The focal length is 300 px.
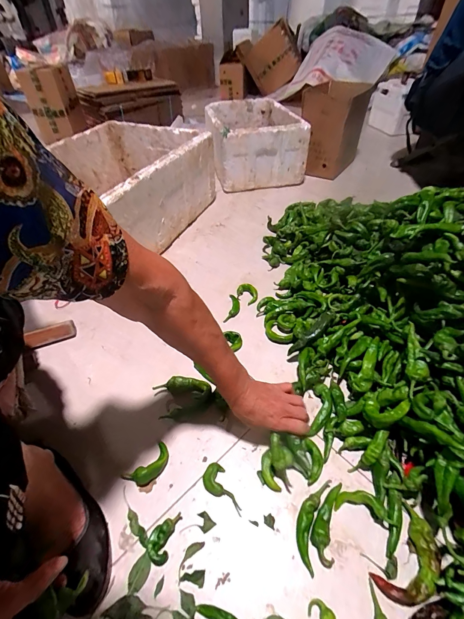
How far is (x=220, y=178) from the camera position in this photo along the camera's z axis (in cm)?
116.4

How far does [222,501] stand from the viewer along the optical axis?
460 mm

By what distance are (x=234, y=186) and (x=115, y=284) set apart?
102.1 cm

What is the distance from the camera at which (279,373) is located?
0.623 metres

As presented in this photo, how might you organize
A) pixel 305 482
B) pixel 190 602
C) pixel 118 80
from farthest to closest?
pixel 118 80 → pixel 305 482 → pixel 190 602

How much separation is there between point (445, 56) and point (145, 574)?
1.550m

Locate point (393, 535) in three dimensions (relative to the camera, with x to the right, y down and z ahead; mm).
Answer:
(225, 315, 413)

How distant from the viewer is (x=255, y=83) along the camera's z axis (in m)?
2.304

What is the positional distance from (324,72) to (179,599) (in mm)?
2604

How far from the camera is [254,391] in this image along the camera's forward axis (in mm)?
478

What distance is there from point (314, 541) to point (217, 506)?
144 mm

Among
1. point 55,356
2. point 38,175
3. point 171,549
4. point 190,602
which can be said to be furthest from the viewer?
point 55,356

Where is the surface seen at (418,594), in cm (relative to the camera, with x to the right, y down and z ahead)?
(23.1, 35.2, 36.7)

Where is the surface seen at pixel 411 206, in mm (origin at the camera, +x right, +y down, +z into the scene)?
(357, -204, 589)

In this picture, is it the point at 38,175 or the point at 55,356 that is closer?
the point at 38,175

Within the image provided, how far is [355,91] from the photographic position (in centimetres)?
115.7

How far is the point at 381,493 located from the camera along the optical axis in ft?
1.458

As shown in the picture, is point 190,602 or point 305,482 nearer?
point 190,602

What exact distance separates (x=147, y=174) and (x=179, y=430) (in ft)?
2.052

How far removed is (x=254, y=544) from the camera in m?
0.423

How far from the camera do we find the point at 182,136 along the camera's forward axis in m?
1.034

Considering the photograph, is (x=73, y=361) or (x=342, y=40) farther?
(x=342, y=40)

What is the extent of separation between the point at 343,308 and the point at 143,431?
1.569 feet
